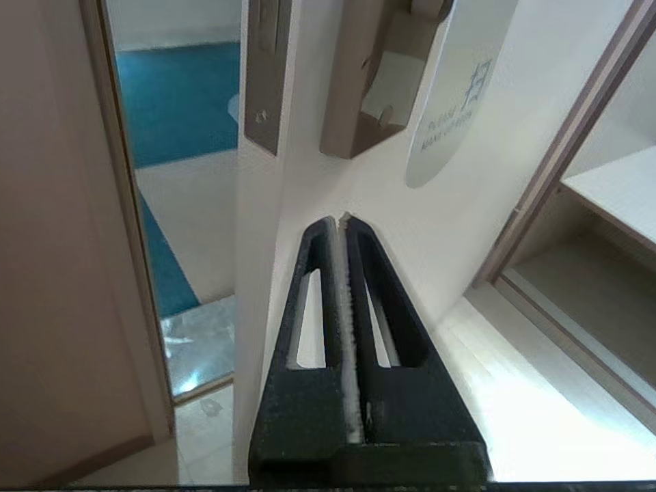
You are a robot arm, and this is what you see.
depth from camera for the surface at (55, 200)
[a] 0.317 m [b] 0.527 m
b

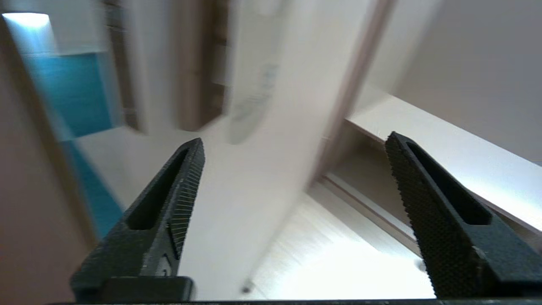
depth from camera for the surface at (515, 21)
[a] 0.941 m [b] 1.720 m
a

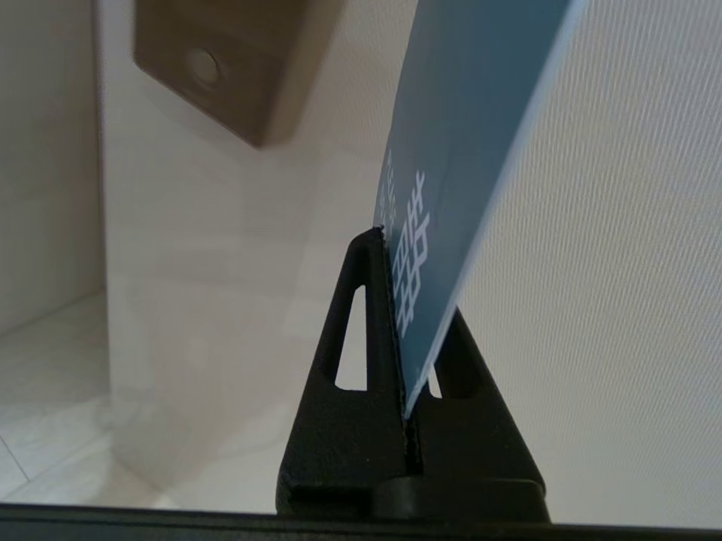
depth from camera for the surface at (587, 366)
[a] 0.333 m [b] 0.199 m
b

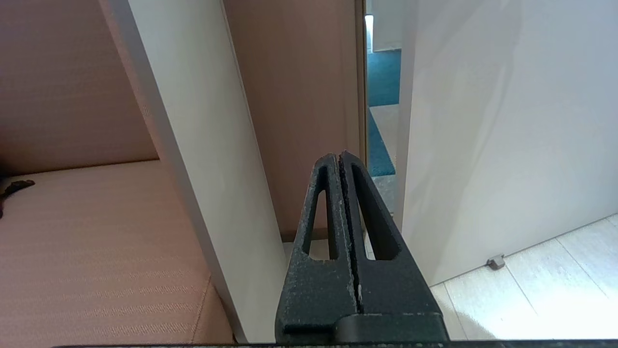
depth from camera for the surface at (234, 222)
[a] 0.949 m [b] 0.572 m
b

